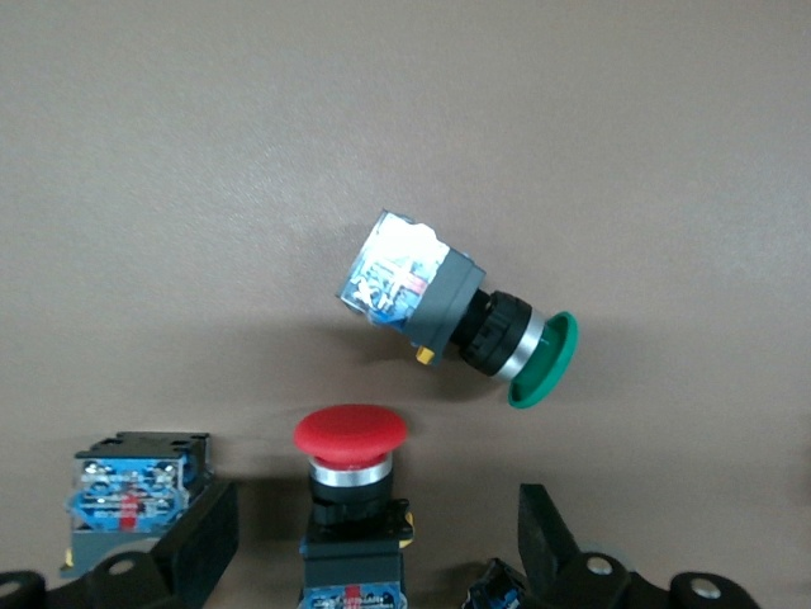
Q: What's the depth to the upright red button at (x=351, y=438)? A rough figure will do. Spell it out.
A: seventeen centimetres
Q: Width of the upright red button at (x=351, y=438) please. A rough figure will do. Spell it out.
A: four centimetres
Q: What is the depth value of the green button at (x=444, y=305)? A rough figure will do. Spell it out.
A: sixteen centimetres
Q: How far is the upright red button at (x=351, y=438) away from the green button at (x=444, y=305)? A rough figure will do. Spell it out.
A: five centimetres
